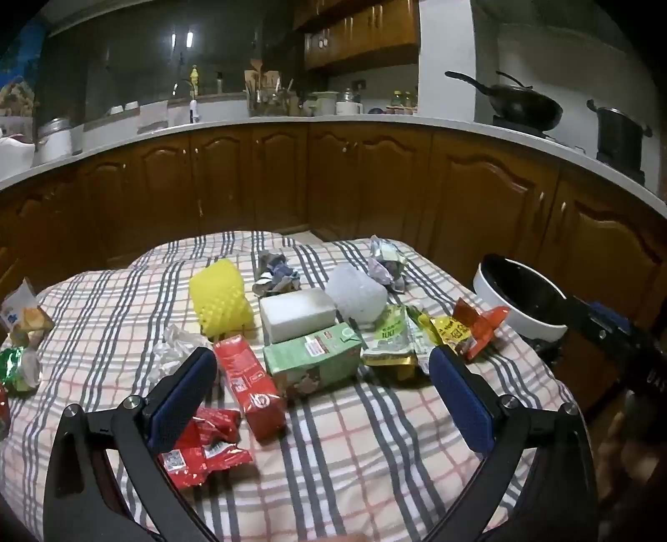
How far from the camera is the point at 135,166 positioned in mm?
1003

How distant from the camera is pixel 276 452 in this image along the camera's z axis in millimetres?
168

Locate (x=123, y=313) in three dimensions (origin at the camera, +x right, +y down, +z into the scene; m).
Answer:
(-0.289, 0.057, 0.292)

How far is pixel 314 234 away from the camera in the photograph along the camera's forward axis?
168.4 cm

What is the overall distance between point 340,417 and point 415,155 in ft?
2.93

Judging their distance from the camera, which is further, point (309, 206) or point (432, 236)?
point (309, 206)

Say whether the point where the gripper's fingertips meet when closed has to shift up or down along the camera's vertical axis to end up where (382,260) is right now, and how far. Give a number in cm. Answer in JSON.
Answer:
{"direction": "up", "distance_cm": 5.4}

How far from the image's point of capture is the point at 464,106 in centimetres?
80.5

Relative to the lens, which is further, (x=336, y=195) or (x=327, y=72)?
(x=327, y=72)

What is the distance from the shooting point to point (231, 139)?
121.6 centimetres

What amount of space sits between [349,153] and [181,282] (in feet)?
3.42

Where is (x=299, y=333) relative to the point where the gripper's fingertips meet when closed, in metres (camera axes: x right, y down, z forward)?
(-0.024, 0.031, 0.150)

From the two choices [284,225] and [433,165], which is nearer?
[433,165]

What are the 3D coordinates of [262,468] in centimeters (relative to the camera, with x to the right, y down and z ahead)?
(-4.5, 15.0, 15.4)

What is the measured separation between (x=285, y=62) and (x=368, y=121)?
4.481 feet

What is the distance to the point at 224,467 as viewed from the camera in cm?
13.3

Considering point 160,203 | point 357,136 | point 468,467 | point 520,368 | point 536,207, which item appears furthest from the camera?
point 160,203

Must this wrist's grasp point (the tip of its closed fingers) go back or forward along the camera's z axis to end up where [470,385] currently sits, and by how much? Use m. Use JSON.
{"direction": "back", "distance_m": 0.058}

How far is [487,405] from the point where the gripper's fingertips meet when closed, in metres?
0.09

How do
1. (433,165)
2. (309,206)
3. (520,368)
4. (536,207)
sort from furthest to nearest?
(309,206)
(433,165)
(536,207)
(520,368)

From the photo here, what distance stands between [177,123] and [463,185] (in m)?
1.77

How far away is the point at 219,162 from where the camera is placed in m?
1.24

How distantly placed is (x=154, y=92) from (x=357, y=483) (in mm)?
2241

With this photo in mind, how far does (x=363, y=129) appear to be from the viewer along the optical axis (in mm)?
1002

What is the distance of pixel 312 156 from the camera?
1.43 m

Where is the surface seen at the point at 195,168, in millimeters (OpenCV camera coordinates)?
(-678, -571, 1192)

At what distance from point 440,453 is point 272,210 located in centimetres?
154.2
